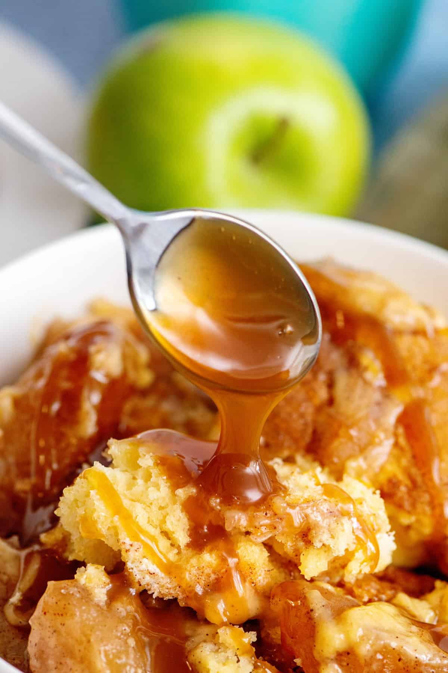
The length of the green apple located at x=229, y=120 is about 77 millimetres.
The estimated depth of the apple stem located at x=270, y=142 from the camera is 332 millimetres.
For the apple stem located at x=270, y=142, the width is 3 millimetres.
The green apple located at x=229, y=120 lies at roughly 327 millimetres from the camera.
